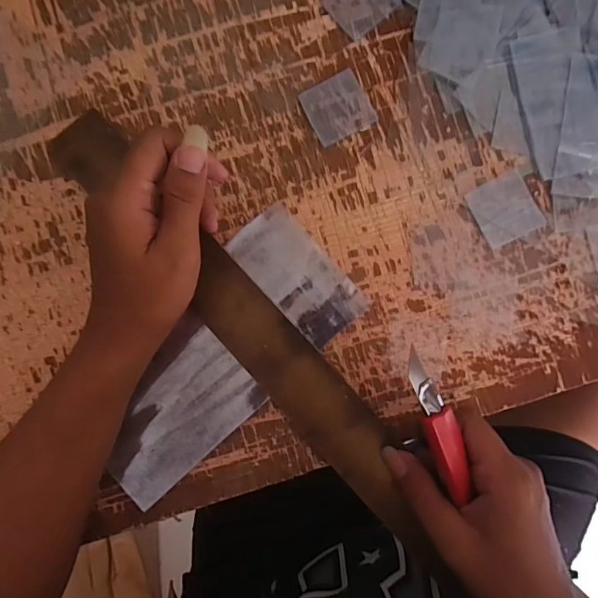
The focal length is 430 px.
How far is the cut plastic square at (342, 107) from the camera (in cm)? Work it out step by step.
Opposite edges: (309, 123), (366, 94)
Actual size ≈ 4.9 cm
Apparent size = sqrt((366 - 309)^2 + (123 - 94)^2) = 64 px
Distance from the camera = focal length * actual size / apparent size = 430 * 4.9 / 64 = 32.9 cm
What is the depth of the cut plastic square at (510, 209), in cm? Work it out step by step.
Opposite edges: (489, 181), (520, 237)
Actual size ≈ 4.8 cm
Apparent size = sqrt((520 - 489)^2 + (237 - 181)^2) = 64 px
Distance from the camera = focal length * actual size / apparent size = 430 * 4.8 / 64 = 32.2 cm
